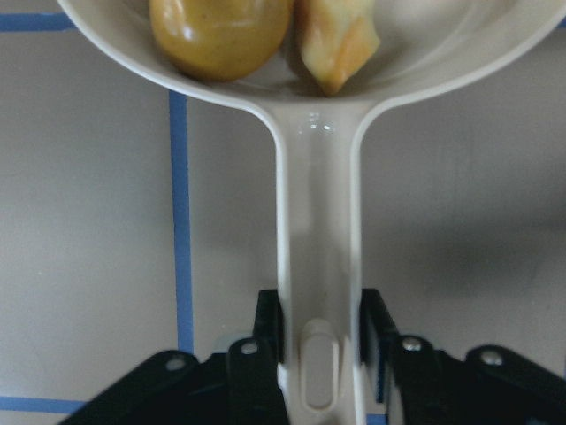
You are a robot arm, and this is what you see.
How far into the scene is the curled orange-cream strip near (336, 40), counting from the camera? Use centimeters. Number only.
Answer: 18.5
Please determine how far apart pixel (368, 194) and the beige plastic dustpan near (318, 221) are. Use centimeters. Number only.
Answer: 9.1
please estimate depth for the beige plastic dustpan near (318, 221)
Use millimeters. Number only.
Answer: 156
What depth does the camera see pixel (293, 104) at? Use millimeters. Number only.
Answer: 157
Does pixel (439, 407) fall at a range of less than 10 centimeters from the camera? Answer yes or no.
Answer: Yes
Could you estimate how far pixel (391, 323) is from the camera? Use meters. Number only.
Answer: 0.128
